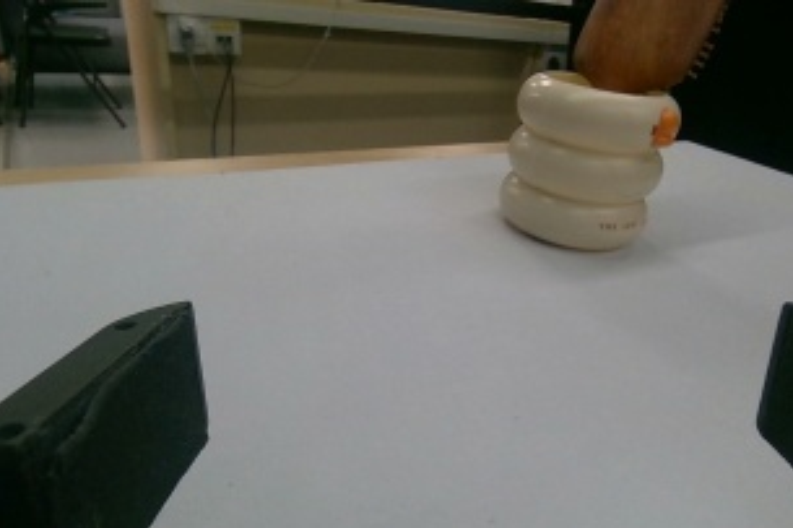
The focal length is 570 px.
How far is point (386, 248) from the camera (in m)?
0.35
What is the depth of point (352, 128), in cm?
172.1
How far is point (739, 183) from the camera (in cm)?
56.5
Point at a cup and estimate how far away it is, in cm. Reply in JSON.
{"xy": [586, 162], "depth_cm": 34.3}
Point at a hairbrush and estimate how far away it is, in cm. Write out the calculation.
Pixel: (646, 40)
Endpoints: (575, 46), (705, 46)
Size in pixels = 705 − 575 = 130 px
Physical size ≈ 7.9 cm
Distance = focal length × physical size / size in pixels = 570 × 7.9 / 130 = 34.6 cm
